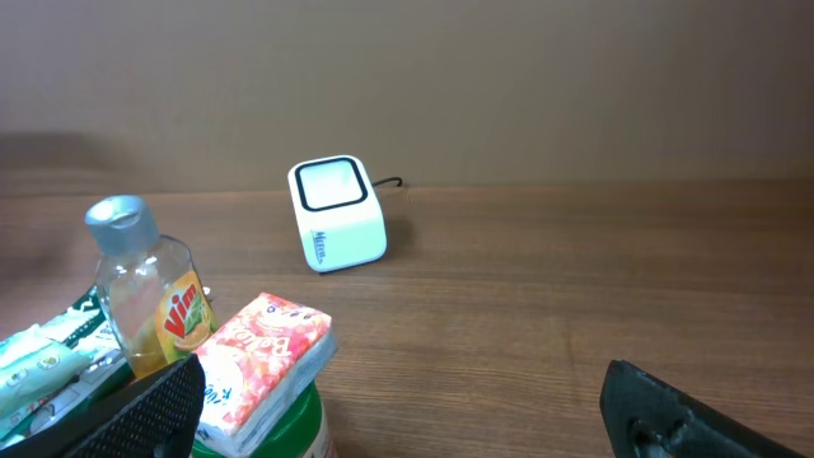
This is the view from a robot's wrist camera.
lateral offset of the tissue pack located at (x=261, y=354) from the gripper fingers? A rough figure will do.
Left 7 centimeters.
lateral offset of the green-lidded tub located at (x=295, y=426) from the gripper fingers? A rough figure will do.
Left 5 centimeters.
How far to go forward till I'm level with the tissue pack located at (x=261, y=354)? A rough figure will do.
7 centimeters.
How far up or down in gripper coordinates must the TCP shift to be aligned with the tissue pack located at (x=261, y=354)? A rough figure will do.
Down 6 centimeters.
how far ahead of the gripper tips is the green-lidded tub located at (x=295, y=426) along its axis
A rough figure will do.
6 centimeters.
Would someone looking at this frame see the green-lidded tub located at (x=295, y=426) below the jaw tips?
Yes.
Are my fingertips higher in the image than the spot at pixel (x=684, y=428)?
Yes.
